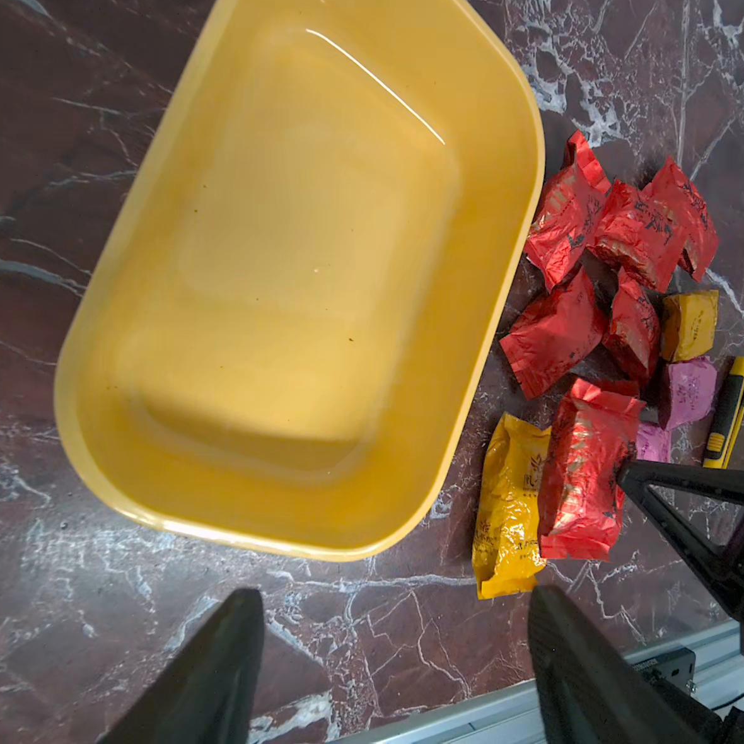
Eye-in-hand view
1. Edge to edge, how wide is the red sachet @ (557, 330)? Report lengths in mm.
roughly 53 millimetres
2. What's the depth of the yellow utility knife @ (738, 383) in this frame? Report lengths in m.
roughly 0.479 metres
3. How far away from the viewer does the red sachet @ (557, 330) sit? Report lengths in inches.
roughly 12.1 inches
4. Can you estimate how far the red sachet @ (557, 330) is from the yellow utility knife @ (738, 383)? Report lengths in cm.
roughly 32.5 centimetres
